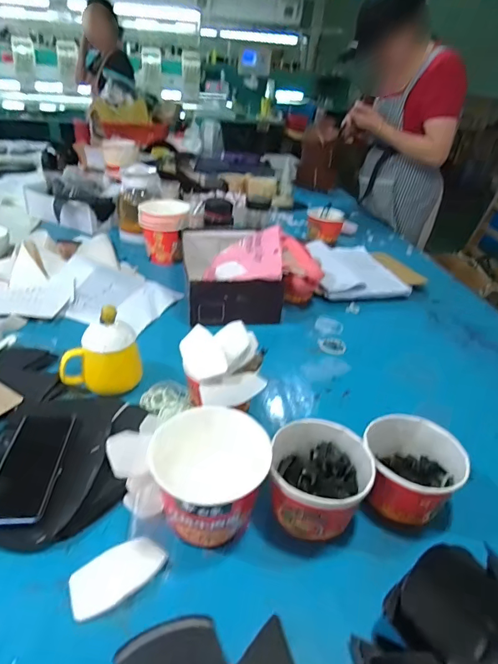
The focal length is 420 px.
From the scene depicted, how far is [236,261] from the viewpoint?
90.1 centimetres

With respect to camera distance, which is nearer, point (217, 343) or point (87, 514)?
point (87, 514)

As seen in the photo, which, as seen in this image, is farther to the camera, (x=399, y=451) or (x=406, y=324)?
(x=406, y=324)

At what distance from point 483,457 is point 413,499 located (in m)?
0.22

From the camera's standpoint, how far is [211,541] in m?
0.47

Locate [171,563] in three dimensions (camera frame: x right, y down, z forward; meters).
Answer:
(-0.084, 0.250, 0.454)

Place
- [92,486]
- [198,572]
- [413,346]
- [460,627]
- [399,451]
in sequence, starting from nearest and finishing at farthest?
[460,627], [198,572], [92,486], [399,451], [413,346]

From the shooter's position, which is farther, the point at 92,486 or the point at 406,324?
the point at 406,324

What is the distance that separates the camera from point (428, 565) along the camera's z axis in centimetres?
38.5

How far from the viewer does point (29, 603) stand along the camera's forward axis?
1.355ft

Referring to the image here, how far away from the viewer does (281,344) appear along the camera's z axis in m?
0.83

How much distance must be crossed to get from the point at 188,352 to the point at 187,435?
0.15m

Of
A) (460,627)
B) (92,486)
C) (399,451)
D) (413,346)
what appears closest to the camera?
(460,627)

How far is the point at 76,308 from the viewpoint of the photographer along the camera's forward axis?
2.881 feet

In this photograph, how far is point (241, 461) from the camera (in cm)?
46.6

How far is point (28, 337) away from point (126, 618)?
549 mm

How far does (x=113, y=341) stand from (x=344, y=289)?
0.54 metres

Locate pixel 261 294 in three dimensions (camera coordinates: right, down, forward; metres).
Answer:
(0.025, -0.076, 0.846)

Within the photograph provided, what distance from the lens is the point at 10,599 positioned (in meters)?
0.42

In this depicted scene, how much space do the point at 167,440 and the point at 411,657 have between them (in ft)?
1.00

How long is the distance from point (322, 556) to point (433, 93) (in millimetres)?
1355

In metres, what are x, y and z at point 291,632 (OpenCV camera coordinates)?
(0.042, 0.291, 0.406)

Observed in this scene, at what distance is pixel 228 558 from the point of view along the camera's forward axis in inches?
18.54
